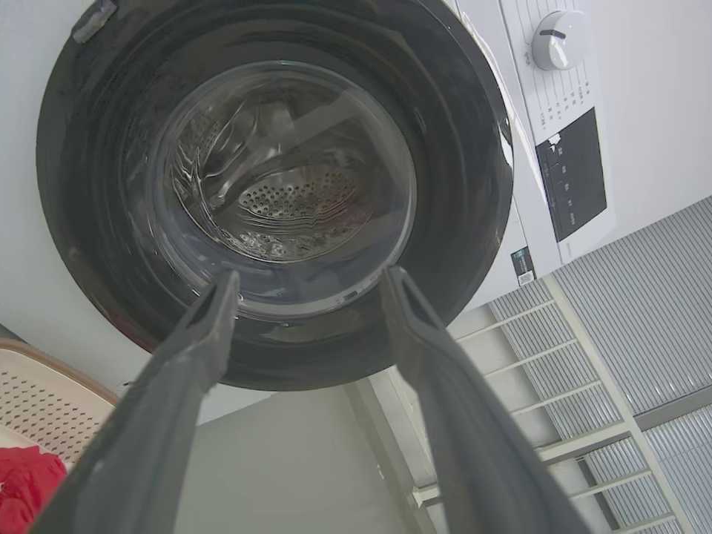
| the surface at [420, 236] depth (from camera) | 433mm. |
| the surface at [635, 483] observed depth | 1548mm. |
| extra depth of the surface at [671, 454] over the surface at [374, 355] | 1050mm. |
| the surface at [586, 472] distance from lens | 1619mm. |
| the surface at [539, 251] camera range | 537mm. |
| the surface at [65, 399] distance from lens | 449mm. |
